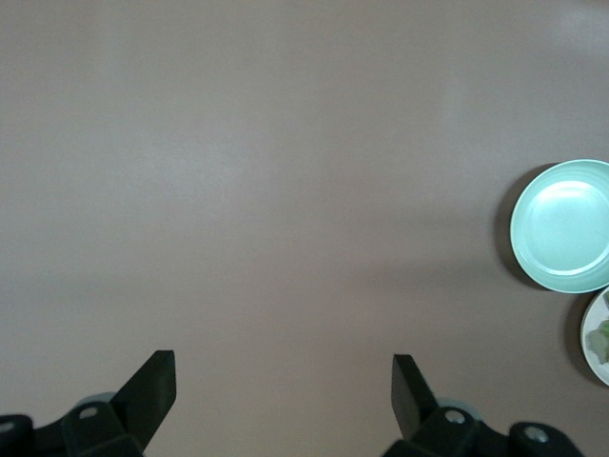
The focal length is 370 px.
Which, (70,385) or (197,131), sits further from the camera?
(70,385)

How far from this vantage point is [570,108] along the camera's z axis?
1.784 ft

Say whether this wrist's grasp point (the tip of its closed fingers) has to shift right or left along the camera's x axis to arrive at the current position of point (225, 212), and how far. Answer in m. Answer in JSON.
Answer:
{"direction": "left", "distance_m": 0.116}

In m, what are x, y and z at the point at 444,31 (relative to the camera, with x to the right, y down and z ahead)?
(0.201, -0.294, 0.536)

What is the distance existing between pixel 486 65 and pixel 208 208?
1.538ft

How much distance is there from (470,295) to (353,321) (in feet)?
0.619

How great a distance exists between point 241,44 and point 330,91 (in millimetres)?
150

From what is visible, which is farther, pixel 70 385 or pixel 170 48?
pixel 70 385

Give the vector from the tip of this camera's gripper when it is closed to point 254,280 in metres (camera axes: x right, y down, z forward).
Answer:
(-0.073, 0.013, 0.420)

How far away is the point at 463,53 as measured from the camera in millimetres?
539

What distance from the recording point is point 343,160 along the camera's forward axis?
0.560 meters

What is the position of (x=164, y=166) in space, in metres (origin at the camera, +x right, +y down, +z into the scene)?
(-0.221, -0.102, 0.567)

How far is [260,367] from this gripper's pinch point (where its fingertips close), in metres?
0.468

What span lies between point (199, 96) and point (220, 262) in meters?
0.255

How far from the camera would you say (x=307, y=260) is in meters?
0.578

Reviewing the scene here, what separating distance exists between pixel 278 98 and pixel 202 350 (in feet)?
1.365

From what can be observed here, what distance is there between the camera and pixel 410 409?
12.2 cm

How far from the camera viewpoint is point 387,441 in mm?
608

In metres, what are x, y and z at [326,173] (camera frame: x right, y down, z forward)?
(0.029, -0.089, 0.563)

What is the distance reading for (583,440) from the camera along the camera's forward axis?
1.967 ft

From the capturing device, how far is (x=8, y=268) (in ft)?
1.938

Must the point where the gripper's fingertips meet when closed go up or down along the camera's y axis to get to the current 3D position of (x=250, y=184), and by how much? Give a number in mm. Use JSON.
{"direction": "up", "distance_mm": 136}

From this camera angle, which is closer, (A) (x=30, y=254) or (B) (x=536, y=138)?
(B) (x=536, y=138)

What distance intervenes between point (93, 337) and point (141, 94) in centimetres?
39.6

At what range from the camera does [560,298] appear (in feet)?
1.892
